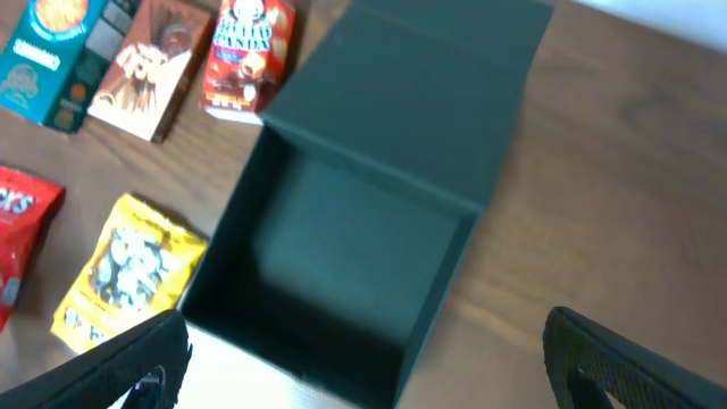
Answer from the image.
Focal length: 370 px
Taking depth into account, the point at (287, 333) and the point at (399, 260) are 13.4 cm apart.
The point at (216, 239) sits 30.9 cm from the camera.
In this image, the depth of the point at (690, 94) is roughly 36.1 cm.
